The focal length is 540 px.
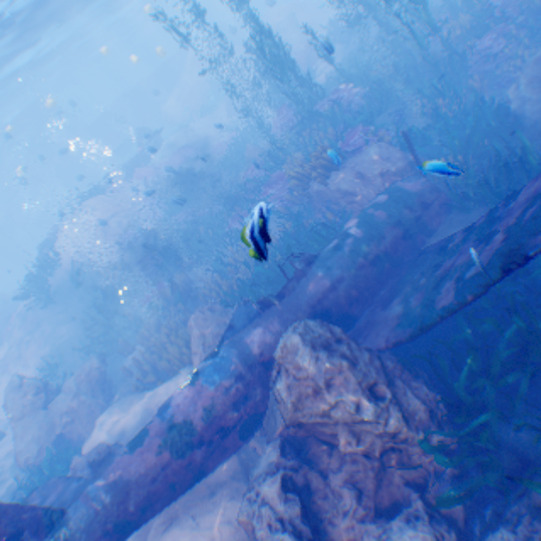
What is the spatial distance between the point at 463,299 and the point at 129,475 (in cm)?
524

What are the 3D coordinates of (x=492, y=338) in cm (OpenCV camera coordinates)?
(296, 85, 763)

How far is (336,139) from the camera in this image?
52.6ft

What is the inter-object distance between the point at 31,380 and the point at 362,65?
54.9ft

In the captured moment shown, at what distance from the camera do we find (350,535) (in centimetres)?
711

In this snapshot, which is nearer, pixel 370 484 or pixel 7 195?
pixel 370 484

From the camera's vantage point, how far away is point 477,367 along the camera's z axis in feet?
24.2

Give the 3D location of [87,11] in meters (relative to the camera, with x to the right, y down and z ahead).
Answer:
(-13.88, -19.64, 38.13)

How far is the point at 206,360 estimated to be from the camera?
29.8 ft

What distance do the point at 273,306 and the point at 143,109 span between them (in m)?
42.0

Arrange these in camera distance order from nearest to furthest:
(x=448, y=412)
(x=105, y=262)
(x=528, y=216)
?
(x=528, y=216), (x=448, y=412), (x=105, y=262)

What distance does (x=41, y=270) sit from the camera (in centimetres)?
2415

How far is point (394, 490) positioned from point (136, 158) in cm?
2758

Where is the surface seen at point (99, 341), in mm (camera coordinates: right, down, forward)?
(-6129, 2402, 19449)

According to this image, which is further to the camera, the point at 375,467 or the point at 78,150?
the point at 78,150

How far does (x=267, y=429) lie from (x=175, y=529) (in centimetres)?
193

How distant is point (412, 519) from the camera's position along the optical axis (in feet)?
22.7

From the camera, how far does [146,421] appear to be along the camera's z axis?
27.9 ft

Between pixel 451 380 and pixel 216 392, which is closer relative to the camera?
pixel 451 380

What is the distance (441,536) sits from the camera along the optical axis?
22.2ft

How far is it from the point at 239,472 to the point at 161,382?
4063mm

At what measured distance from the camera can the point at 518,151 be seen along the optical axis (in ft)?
39.2

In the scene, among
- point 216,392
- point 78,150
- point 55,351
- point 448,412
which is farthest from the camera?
point 78,150
